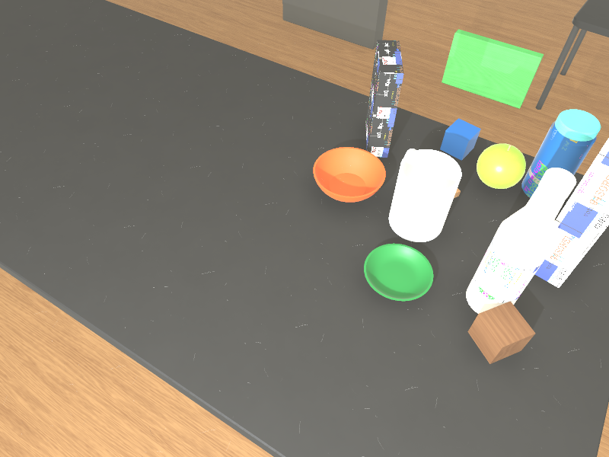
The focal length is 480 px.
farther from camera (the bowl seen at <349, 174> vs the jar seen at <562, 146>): The bowl
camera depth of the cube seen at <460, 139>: 31.6 inches
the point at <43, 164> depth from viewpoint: 31.8 inches
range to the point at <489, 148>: 30.0 inches
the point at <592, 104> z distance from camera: 95.7 inches
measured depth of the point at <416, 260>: 26.8 inches
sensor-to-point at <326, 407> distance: 22.0 inches
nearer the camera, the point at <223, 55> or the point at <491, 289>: The point at <491, 289>
